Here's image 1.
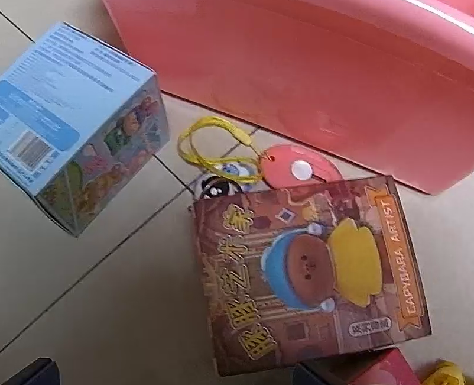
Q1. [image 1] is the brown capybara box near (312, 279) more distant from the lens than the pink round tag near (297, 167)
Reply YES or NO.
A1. NO.

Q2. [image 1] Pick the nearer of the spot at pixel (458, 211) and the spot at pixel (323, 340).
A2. spot at pixel (323, 340)

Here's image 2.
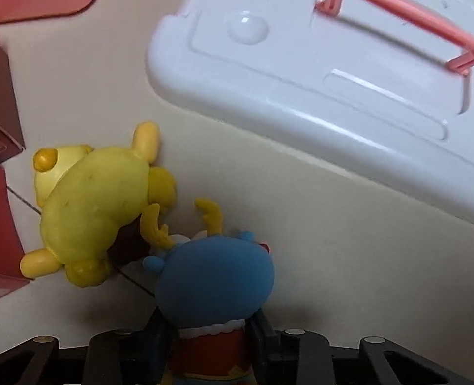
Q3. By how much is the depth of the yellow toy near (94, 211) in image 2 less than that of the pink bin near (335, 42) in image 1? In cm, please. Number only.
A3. 4.7

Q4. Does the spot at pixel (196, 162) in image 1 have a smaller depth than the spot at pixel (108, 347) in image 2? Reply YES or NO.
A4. NO.

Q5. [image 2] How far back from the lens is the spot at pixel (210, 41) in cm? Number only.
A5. 19.2

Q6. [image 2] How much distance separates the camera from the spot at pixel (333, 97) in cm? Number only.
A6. 18.7

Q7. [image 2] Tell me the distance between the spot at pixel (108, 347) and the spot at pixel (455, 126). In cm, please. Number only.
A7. 21.1

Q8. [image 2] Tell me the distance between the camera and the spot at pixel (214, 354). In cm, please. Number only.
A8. 10.7

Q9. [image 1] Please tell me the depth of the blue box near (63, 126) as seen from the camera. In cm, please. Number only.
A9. 21.2

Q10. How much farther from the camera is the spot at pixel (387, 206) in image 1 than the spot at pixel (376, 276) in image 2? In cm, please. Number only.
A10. 3.2

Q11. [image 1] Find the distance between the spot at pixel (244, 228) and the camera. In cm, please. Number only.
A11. 20.3

